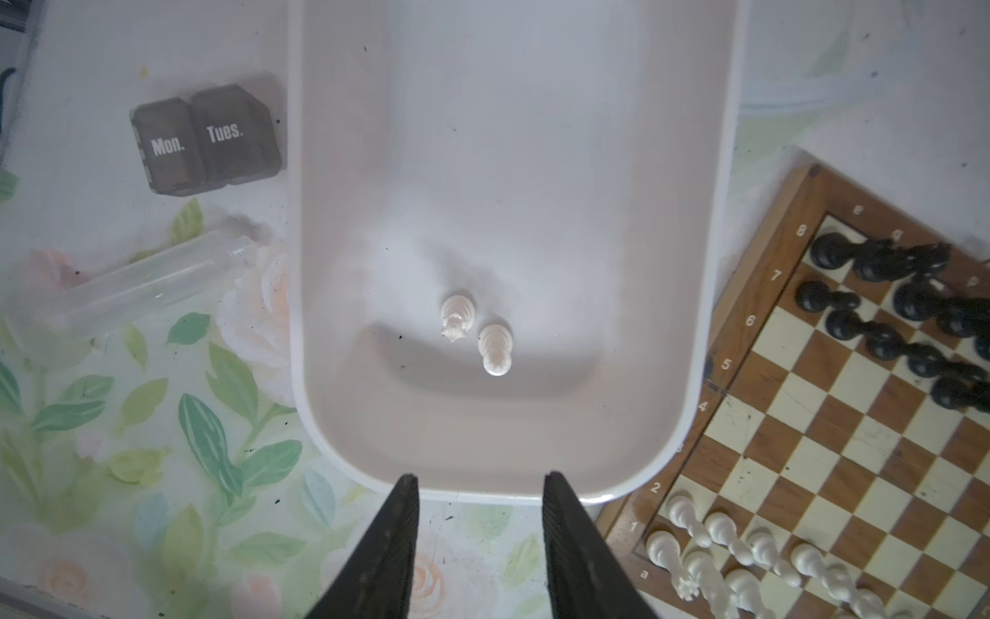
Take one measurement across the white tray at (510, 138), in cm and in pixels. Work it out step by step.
Physical size ~ 16.1 cm
Opposite edges: (292, 251), (716, 251)
Apparent size = 716 - 292 = 424 px
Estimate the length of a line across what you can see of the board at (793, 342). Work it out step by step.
Physical size ~ 20.1 cm
Opposite edges: (793, 170), (793, 547)
Apparent size = 547 - 170 = 377 px
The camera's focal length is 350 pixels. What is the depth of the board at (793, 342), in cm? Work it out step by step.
Distance = focal length * physical size / apparent size = 350 * 20.1 / 377 = 18.7 cm
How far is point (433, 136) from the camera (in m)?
0.188
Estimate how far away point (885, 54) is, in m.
0.189
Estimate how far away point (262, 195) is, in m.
0.193
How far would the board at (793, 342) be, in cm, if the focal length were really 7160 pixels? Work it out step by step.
Distance = focal length * physical size / apparent size = 7160 * 20.1 / 377 = 381.7 cm
